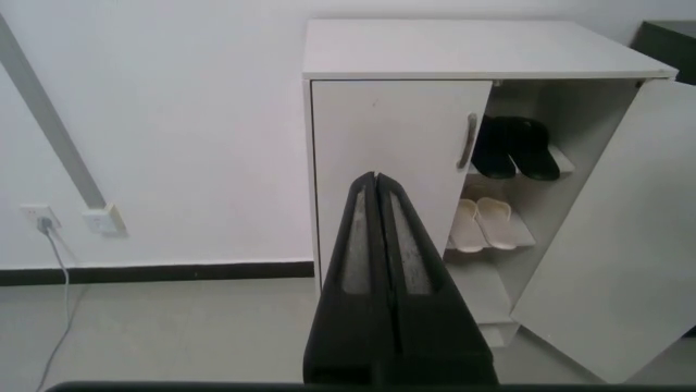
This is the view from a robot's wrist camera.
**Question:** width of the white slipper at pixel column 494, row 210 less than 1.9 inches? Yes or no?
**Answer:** No

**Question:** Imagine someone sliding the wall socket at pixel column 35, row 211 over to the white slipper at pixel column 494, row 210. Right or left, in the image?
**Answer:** Right

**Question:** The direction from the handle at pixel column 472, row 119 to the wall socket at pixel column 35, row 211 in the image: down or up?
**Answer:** Down

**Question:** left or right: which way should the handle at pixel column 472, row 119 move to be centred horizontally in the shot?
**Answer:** Left

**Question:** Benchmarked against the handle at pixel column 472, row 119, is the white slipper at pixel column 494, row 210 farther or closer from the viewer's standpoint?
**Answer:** Farther

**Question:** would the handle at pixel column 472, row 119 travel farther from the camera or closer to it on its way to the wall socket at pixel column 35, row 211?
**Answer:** Farther

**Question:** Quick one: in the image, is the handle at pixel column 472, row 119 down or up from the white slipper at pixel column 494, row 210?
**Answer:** Up

